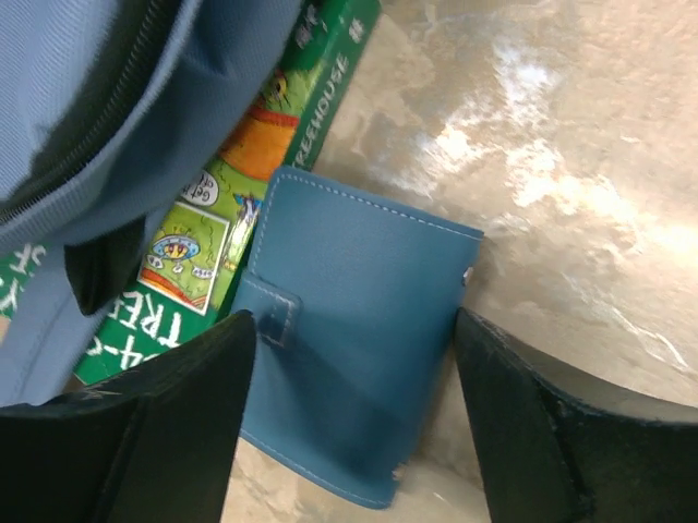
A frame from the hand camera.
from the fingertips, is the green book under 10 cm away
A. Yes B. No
A
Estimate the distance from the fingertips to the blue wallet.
1.5 cm
